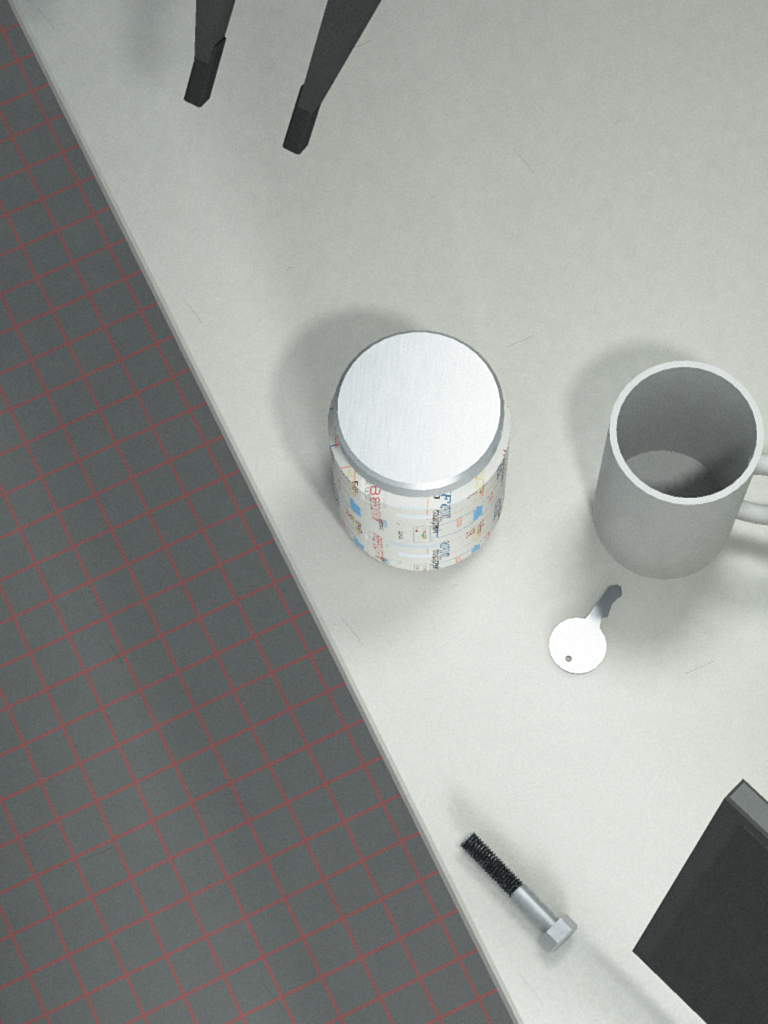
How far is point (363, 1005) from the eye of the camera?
72.46 inches

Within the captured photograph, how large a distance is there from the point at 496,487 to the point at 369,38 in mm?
292

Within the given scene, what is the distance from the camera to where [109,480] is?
1.99 meters

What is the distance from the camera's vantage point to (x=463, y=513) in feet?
3.37

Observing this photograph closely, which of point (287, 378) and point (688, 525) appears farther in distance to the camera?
point (287, 378)

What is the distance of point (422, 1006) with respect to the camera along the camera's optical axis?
6.034ft

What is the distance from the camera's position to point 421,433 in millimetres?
997

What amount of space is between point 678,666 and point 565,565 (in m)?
0.07

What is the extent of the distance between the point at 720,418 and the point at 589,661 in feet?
0.43

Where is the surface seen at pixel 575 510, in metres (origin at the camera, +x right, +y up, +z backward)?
(0.094, 0.001, -1.107)

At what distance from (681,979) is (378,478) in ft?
0.83

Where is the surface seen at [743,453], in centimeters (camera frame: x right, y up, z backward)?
(16.6, 2.7, -104.0)

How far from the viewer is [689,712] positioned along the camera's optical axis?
1073 mm

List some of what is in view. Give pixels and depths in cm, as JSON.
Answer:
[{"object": "jar", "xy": [419, 449], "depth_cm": 99.5}, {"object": "bolt", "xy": [521, 895], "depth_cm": 103.4}]

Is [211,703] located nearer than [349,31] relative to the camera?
No

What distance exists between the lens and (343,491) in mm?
1043

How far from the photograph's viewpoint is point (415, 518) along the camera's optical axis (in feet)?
3.34
